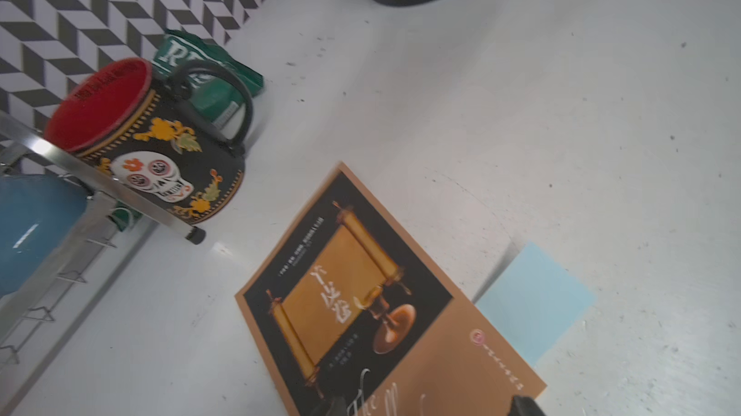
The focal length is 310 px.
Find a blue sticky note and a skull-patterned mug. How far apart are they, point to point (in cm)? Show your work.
Blue sticky note: pixel (535, 300), depth ~ 21.0 cm
Skull-patterned mug: pixel (127, 122), depth ~ 24.4 cm
Gap in the image plane ~ 33.4 cm
Depth gap = 24.4 - 21.0 = 3.4 cm
Distance = sqrt(gap in the image plane**2 + depth gap**2) = sqrt(33.4**2 + 3.4**2) = 33.6 cm
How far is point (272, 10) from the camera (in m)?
0.484
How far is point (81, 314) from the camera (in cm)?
32.8
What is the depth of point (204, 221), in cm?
33.5
